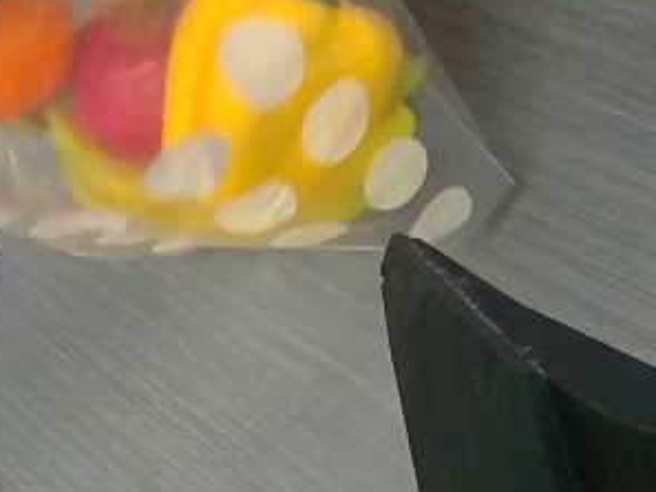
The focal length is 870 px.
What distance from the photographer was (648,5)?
0.385 m

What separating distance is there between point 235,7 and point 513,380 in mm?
149

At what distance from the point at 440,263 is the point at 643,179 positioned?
277 mm

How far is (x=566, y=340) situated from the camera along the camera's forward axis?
10.3 centimetres

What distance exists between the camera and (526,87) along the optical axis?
0.400 meters

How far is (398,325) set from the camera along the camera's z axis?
5.60 inches

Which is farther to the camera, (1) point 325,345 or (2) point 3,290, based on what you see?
(2) point 3,290

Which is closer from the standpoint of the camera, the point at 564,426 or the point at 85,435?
the point at 564,426

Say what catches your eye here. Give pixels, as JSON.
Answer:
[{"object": "food", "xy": [274, 73]}]

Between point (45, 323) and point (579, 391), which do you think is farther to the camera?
point (45, 323)

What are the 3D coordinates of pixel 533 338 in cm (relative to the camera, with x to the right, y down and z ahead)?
(2.2, 1.0, 10.2)

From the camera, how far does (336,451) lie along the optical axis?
16.26 inches

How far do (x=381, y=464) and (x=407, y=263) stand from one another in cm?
28.6

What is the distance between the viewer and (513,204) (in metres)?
0.397

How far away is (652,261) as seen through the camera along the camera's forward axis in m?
0.377

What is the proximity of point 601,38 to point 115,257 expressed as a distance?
26.2 cm

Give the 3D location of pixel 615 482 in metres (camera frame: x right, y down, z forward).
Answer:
(0.022, 0.018, 0.073)

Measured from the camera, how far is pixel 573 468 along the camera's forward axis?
81mm
